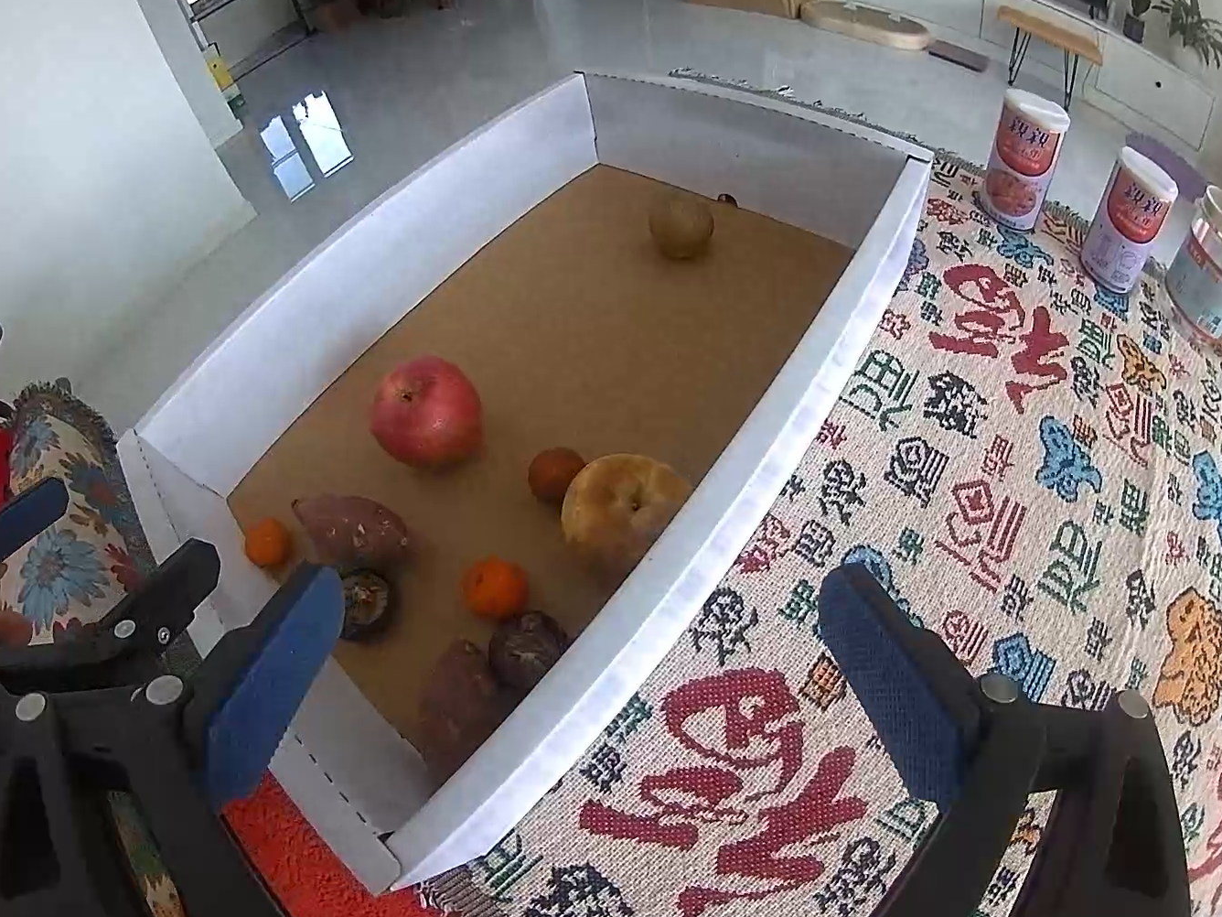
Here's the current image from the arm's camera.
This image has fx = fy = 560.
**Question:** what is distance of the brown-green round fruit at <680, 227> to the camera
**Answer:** Approximately 37.1 centimetres.

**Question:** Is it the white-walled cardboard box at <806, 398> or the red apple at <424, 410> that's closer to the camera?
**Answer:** The white-walled cardboard box.

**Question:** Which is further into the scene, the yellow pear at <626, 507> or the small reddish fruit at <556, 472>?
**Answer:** The small reddish fruit.

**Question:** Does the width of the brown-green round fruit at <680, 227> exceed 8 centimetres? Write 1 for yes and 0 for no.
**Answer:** 0

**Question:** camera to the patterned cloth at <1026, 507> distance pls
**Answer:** Approximately 25.2 centimetres.

